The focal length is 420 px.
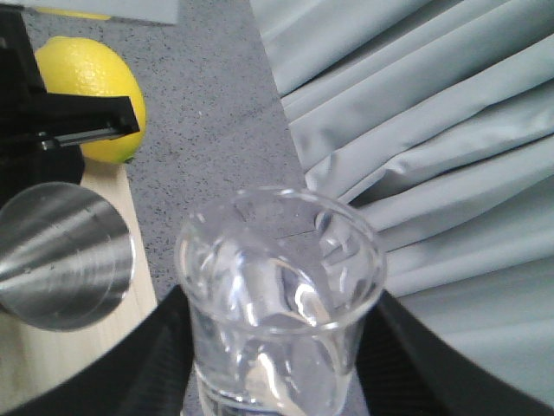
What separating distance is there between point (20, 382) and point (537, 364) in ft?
1.61

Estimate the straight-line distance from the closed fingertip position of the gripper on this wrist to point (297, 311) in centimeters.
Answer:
0.5

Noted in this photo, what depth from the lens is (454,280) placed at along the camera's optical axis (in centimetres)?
51.2

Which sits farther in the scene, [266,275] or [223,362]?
[266,275]

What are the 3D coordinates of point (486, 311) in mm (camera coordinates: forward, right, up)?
(507, 245, -133)

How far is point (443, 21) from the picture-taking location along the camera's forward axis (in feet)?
1.66

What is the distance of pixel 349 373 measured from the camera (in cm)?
11.8

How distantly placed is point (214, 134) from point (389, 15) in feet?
0.93

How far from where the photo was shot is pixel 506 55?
0.50 m

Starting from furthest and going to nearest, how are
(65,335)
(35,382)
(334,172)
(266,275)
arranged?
1. (334,172)
2. (65,335)
3. (35,382)
4. (266,275)

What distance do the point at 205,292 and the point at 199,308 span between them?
0.058 ft

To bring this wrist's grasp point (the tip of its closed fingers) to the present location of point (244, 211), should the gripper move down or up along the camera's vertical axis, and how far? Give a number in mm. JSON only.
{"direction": "up", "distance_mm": 28}

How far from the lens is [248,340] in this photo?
94mm

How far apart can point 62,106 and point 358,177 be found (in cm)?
43.1

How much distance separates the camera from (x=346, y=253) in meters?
0.11

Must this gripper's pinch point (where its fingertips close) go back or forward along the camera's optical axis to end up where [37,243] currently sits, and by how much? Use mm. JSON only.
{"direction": "forward", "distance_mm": 24}

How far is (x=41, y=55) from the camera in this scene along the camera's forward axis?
0.26 m

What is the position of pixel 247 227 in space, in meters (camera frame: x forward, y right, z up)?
(0.123, -0.010, -0.008)

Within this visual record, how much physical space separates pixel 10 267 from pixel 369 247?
0.11 m

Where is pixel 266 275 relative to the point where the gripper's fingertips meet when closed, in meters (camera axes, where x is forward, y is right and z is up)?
(0.007, -0.005, 0.010)

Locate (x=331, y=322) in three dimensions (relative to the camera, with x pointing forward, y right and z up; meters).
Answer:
(0.096, 0.012, -0.028)

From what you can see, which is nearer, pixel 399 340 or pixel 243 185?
pixel 399 340

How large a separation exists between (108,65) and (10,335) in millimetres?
168

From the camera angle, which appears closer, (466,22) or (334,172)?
(466,22)

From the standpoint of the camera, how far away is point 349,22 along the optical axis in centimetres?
57.9

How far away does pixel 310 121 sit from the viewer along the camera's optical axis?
2.003 ft

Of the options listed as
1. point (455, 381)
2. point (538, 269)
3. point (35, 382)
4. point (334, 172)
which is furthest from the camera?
point (334, 172)
